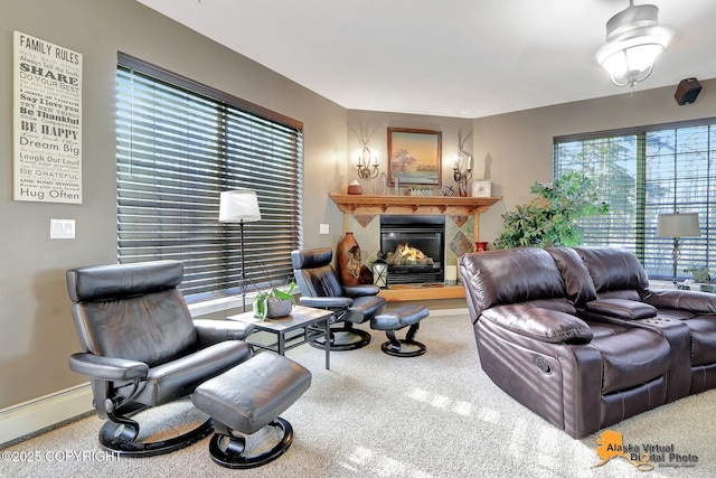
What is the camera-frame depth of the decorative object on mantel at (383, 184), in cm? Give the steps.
Edges: (383, 172), (383, 195)
True span across the line of sight ≈ 32.1 cm
Span in the image = 195 − 172 = 23 px
Focal length ≈ 360 px
Distance from the camera = focal length × true span / span in the image = 360 × 32.1 / 23 = 502.4 cm
